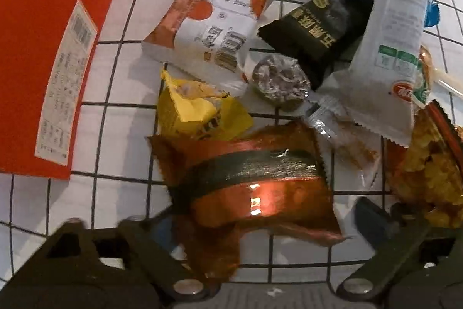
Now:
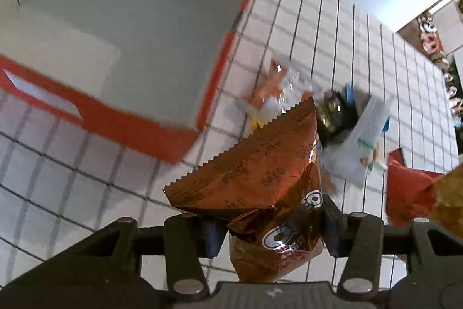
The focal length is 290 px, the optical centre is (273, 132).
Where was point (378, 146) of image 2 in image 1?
[428, 54]
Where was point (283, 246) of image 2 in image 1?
moved
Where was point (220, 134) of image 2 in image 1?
[124, 111]
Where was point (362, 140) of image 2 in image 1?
[387, 47]
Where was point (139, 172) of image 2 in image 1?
[32, 203]
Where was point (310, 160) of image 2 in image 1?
moved
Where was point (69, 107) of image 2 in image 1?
out of view
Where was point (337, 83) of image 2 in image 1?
out of view
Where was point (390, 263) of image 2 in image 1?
out of view
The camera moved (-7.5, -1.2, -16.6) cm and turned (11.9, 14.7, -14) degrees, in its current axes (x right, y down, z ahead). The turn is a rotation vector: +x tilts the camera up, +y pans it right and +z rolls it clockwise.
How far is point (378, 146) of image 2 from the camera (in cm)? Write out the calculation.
In image 1: (428, 54)
Lens distortion: too large to triangulate
Depth by eye ≈ 41.8 cm
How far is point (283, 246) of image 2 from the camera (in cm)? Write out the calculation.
In image 1: it moved, so can't triangulate
Depth by eye ≈ 10.5 cm
